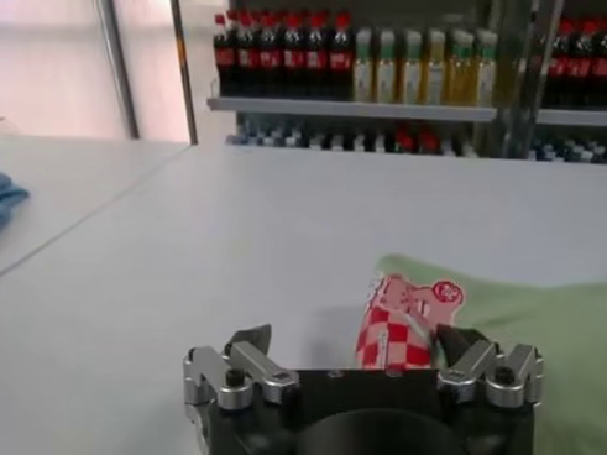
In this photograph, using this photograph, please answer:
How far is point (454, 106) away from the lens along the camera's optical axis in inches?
46.35

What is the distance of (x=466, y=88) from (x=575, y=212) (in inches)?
34.43

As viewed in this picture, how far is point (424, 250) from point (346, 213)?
99 mm

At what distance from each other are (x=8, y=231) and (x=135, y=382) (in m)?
0.26

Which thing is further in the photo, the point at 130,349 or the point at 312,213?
the point at 312,213

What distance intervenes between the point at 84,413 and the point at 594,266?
391mm

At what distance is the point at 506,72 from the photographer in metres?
1.11

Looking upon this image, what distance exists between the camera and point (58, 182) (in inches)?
20.24

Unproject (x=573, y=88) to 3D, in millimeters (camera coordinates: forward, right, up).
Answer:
(1128, 782, 403)

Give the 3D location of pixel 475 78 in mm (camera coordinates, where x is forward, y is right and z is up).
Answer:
(1155, 500, 432)

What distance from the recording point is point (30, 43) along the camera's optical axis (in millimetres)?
1968

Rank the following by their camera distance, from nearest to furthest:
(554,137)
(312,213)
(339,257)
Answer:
(339,257) < (312,213) < (554,137)

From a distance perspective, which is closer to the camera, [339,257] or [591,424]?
[591,424]

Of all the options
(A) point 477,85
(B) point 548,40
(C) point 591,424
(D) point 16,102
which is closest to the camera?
(C) point 591,424

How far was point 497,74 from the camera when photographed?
1.14 meters

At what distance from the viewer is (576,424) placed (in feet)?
0.66

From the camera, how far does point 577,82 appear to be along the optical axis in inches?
43.98

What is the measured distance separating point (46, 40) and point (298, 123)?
132.1 centimetres

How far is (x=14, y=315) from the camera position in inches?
11.92

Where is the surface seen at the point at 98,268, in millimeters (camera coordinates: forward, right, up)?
(351, -171, -35)

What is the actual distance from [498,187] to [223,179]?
337mm

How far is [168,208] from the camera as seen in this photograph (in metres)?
0.45

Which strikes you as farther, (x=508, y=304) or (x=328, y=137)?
(x=328, y=137)
